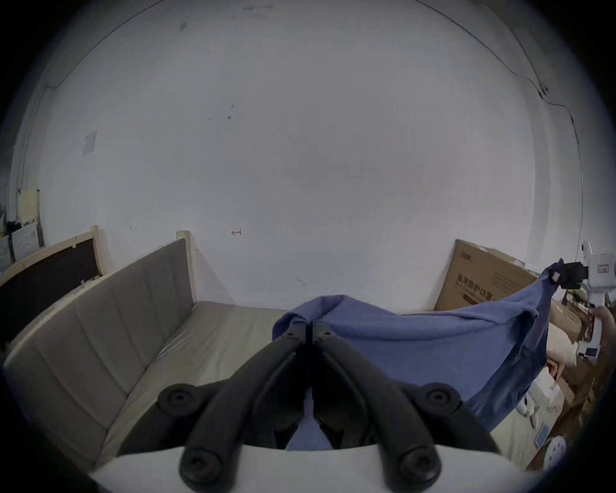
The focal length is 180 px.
Question: Pixel (353, 192): more than 40 inches from the lens or not?
Answer: No.

Question: Need depth of pixel (373, 180) from the camera. Tell me briefly.
Answer: Around 30.6 inches.

Question: Please tell me the depth of pixel (190, 249) as seen from the camera. Tell me briefly.
Answer: Roughly 32.0 inches from the viewpoint.

Question: What depth does the camera see pixel (306, 182) at? Tell me briefly.
Answer: Close to 30.3 inches.

